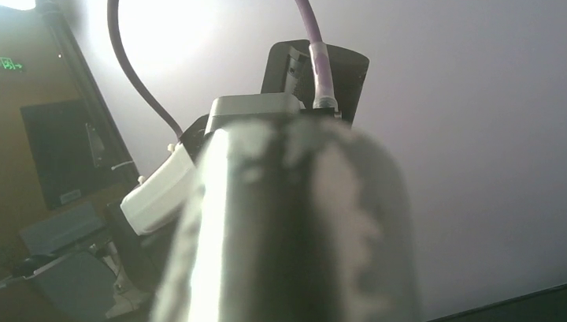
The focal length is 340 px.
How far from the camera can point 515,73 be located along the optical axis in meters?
0.596

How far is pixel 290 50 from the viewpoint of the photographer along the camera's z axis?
0.793ft

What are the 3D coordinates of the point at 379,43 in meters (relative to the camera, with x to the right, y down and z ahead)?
(0.179, -0.218, 0.625)

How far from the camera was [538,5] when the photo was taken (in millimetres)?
570

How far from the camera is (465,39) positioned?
59.9cm

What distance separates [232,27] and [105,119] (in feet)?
1.134

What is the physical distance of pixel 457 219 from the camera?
66.1cm

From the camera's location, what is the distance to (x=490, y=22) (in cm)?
58.8

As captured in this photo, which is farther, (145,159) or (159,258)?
(145,159)

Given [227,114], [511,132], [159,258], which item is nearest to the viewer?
[227,114]

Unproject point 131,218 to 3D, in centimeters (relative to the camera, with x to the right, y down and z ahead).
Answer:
(-18.7, 7.0, 42.4)

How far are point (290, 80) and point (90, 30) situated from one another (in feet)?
2.176

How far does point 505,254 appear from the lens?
0.657 m

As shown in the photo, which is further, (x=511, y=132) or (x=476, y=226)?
(x=476, y=226)

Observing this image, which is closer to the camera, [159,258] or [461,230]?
[159,258]

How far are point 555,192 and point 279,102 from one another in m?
0.697

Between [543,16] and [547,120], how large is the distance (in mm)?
180

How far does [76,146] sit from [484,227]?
90.4cm

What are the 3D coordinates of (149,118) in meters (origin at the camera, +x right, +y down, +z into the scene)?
(-0.287, -0.090, 0.734)

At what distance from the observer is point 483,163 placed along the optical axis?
24.94 inches

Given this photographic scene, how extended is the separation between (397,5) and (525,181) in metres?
0.407

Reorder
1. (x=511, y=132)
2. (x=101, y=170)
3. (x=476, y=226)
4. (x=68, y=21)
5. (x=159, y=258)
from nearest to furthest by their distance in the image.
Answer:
(x=159, y=258)
(x=511, y=132)
(x=476, y=226)
(x=68, y=21)
(x=101, y=170)

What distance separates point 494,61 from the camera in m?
0.598
